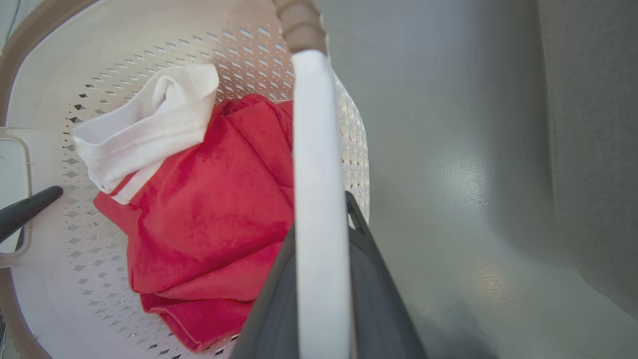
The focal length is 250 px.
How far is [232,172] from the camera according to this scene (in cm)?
15.8

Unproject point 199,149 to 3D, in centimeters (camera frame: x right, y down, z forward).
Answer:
(-7.8, -1.9, 15.9)

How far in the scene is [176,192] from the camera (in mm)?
159

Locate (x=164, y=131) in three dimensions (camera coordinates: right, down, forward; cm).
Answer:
(-9.6, -3.0, 15.1)

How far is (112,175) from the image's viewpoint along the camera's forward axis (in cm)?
15.5

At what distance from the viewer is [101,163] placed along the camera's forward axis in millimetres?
151

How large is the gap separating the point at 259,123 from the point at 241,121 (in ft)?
0.040

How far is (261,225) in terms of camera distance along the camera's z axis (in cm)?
16.0

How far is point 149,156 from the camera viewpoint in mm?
157

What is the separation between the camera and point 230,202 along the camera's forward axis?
0.158m

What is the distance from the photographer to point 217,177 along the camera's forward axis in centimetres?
15.8

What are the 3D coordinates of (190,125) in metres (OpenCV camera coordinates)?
(-0.080, -0.034, 0.152)

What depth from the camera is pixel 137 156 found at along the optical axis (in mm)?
155
